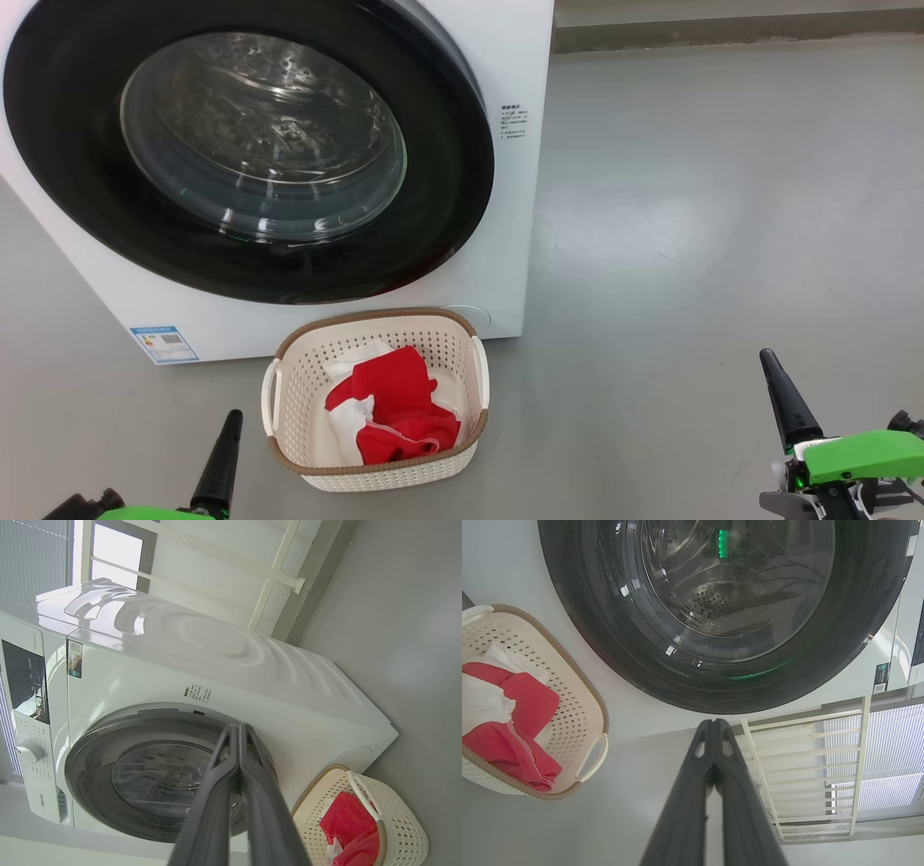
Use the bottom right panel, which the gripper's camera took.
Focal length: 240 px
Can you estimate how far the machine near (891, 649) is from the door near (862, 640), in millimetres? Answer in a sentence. Measured in 3D, the distance from the door near (862, 640) to the machine near (891, 649) is 96 millimeters.
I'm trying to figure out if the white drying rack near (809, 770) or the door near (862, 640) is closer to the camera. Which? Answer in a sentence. Between the white drying rack near (809, 770) and the door near (862, 640), the one closer to the camera is the door.
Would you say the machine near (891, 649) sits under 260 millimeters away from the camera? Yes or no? No.
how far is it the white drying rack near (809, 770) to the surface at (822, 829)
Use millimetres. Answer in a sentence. The white drying rack near (809, 770) and the surface at (822, 829) are 906 millimeters apart.
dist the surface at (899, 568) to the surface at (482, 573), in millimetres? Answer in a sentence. Measured point to point, the surface at (899, 568) and the surface at (482, 573) are 622 millimeters apart.
